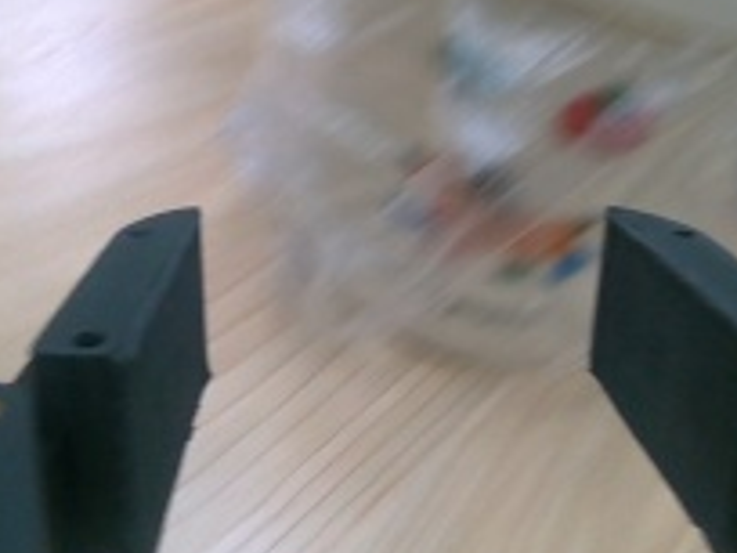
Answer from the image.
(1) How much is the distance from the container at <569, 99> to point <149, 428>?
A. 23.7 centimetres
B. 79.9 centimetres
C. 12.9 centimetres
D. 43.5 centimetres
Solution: C.
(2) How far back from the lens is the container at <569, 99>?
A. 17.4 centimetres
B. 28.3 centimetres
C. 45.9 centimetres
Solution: A.
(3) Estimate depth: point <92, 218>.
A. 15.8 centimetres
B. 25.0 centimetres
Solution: B.
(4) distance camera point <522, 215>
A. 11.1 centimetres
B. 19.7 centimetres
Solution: B.
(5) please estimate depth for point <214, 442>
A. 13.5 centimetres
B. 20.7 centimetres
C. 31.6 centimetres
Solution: B.
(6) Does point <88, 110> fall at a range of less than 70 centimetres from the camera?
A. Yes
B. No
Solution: A.
